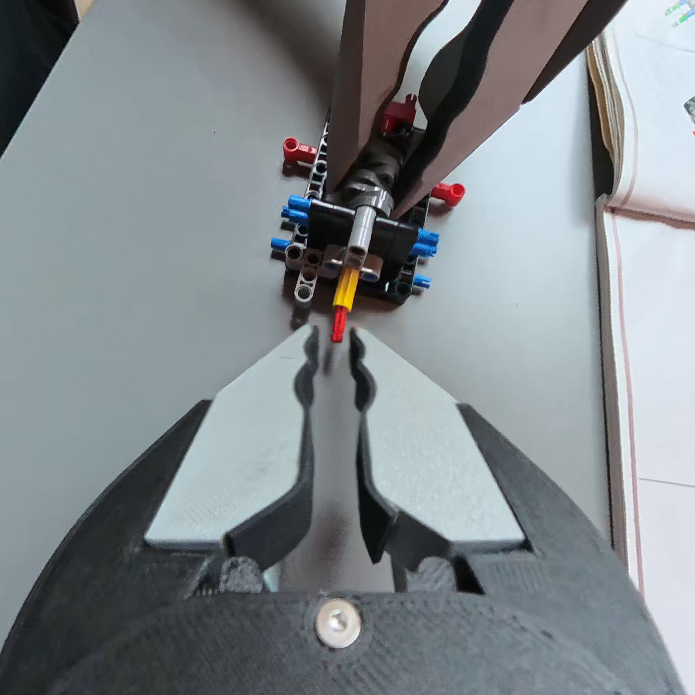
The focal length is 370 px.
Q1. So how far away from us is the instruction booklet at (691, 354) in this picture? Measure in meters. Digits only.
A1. 0.178

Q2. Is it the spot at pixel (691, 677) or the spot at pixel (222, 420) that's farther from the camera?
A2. spot at pixel (691, 677)

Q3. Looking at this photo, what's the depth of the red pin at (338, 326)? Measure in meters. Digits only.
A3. 0.146

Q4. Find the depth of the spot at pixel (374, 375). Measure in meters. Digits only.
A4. 0.106

